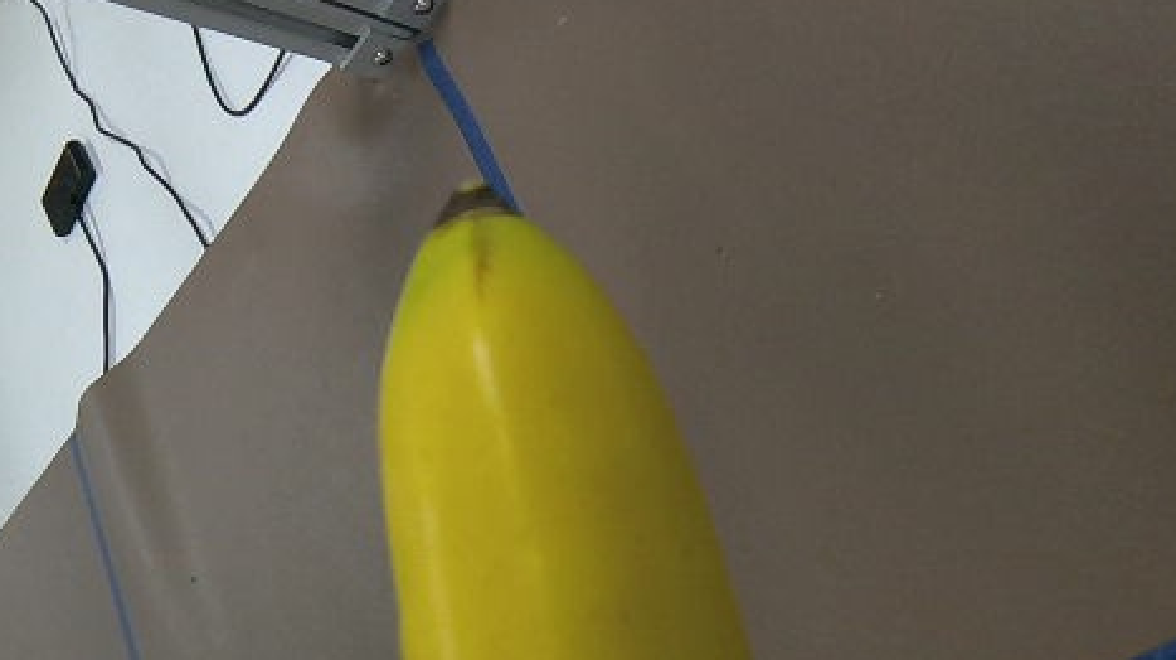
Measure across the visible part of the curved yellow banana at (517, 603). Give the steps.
Physical size ≈ 3.9 cm
Edges: (402, 617), (727, 579)
Apparent size = √((727 − 402)² + (617 − 579)²) = 327 px
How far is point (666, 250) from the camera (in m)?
0.44
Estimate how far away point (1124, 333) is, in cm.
32.8
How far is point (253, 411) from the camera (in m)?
0.63
